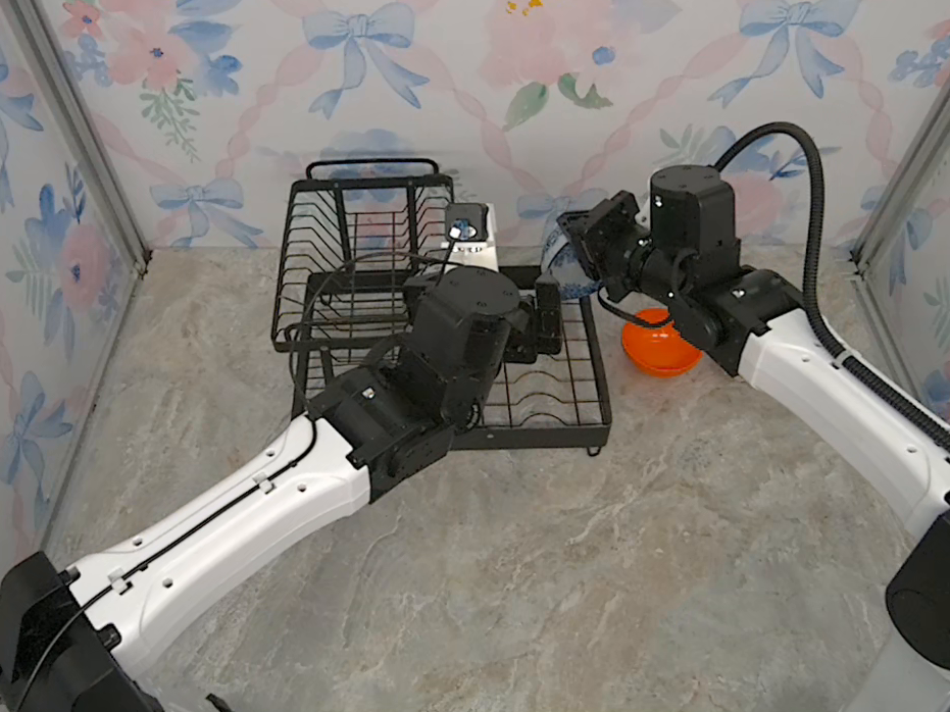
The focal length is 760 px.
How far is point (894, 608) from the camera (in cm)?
52.0
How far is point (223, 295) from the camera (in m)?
1.170
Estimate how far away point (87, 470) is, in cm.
99.2
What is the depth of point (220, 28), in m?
0.971
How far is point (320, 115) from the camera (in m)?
1.069
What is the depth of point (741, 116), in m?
1.064
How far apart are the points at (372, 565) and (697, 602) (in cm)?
38.1
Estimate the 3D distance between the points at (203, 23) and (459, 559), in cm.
74.0
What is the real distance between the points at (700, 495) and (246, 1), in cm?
83.9
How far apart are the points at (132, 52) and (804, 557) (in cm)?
105.3
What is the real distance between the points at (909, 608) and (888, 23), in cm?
76.8
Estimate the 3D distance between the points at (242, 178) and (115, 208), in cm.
20.0
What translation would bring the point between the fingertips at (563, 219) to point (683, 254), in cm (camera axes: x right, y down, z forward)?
7.0, 5.8, -20.2
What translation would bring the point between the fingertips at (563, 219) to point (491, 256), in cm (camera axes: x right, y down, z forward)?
-8.7, 6.0, -20.1
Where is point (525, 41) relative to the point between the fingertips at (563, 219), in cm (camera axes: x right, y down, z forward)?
-2.8, -25.5, 16.2
